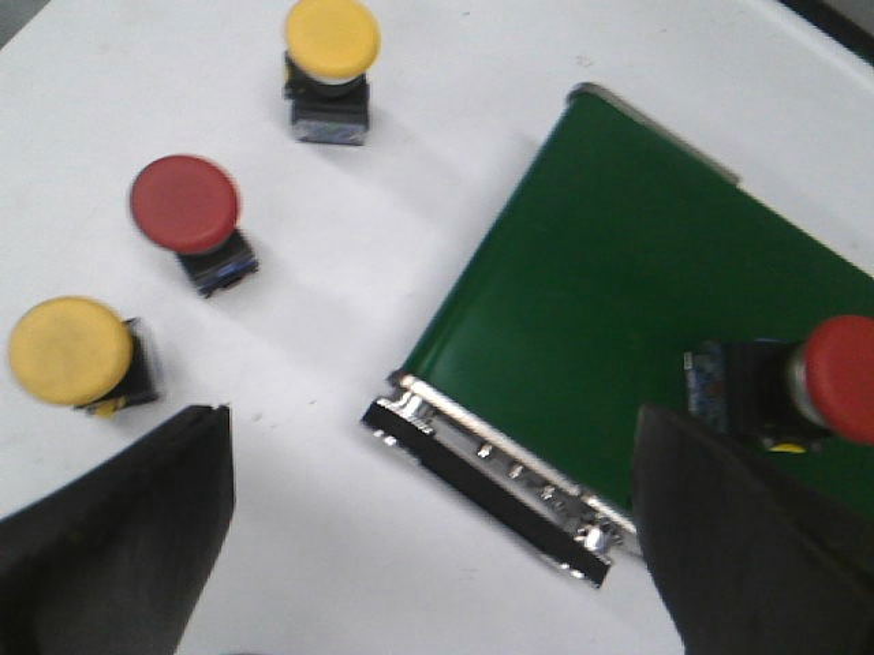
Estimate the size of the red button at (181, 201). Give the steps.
Real size ≈ 3.8 cm
Endpoints: (134, 182), (234, 224)
Apparent size = √((234 − 134)² + (224 − 182)²) = 108 px
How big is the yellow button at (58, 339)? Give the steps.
Real size ≈ 3.7 cm
Endpoints: (30, 311), (108, 389)
Apparent size = √((108 − 30)² + (389 − 311)²) = 110 px
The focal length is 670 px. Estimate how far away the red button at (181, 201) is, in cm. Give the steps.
Distance = focal length × real size ÷ apparent size = 670 × 3.8 ÷ 108 = 23.6 cm
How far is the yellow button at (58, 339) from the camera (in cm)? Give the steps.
Distance = focal length × real size ÷ apparent size = 670 × 3.7 ÷ 110 = 22.5 cm
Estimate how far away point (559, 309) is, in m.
0.266
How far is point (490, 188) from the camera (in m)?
0.349
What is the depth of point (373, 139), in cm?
34.5
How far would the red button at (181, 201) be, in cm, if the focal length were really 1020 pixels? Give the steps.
Distance = focal length × real size ÷ apparent size = 1020 × 3.8 ÷ 108 = 35.9 cm
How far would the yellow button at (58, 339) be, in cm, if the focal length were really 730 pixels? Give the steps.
Distance = focal length × real size ÷ apparent size = 730 × 3.7 ÷ 110 = 24.6 cm
